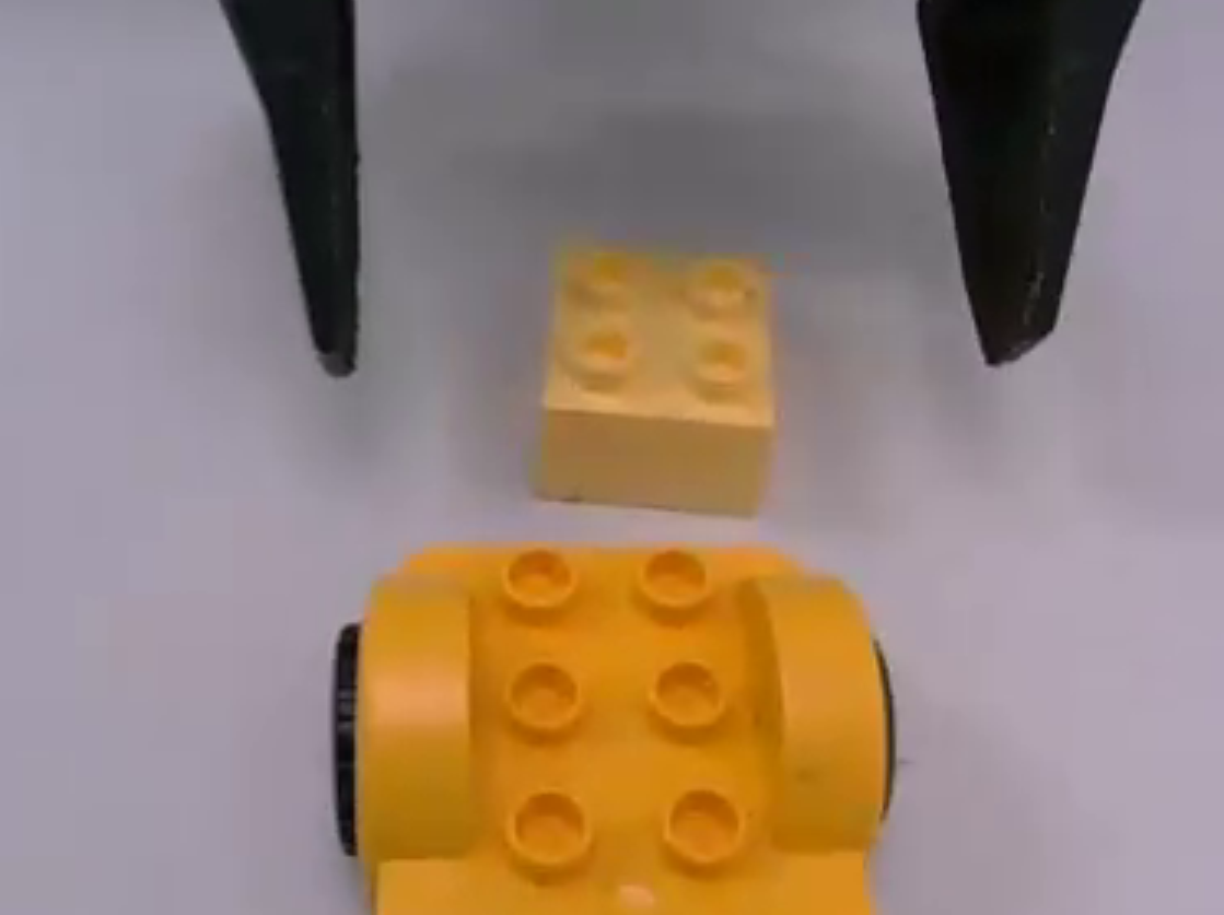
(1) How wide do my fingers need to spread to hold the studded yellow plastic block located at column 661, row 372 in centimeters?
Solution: 3.1
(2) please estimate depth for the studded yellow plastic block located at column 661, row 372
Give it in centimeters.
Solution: 18.1
